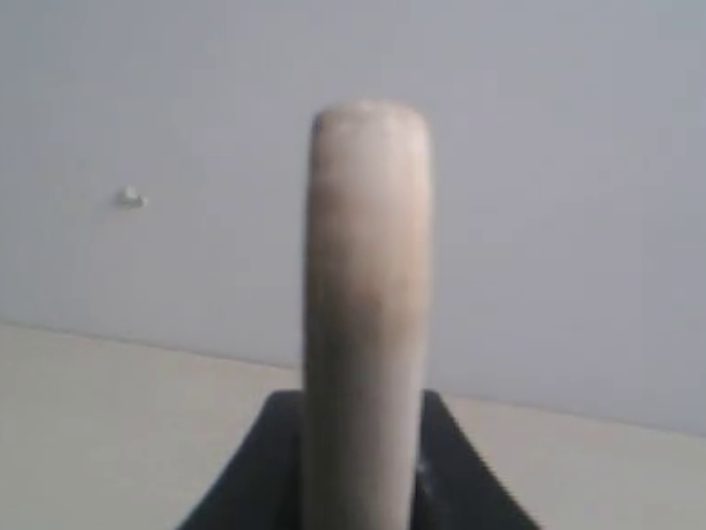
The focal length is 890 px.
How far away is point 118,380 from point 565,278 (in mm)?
337

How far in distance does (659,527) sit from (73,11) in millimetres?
522

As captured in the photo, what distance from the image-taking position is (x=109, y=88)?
26.12 inches

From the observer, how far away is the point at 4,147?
0.714m

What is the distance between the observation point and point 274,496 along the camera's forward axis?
8.9cm

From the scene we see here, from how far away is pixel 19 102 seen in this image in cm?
69.5

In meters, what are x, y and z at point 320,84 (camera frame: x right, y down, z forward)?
(-0.022, -0.124, 0.607)

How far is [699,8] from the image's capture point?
0.511 meters

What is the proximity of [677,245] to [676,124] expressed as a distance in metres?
0.078

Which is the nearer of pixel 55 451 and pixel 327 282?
pixel 327 282

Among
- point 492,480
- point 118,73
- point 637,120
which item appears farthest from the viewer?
point 118,73

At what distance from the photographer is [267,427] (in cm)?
10.4

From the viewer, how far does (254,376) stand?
685mm

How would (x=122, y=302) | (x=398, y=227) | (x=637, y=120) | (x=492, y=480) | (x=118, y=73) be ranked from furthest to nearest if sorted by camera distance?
(x=122, y=302) → (x=118, y=73) → (x=637, y=120) → (x=492, y=480) → (x=398, y=227)

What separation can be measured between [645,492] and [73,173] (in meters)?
0.471

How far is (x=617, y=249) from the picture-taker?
57.8cm

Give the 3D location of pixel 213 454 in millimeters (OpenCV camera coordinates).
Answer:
(-90, 122, 588)

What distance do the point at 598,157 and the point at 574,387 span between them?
0.534ft

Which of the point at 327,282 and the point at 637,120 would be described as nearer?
the point at 327,282

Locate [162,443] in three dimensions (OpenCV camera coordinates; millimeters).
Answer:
(-126, 117, 599)

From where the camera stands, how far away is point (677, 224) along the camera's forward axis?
560mm

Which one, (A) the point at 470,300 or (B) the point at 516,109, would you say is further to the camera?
(A) the point at 470,300

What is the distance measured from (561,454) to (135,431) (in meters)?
0.283
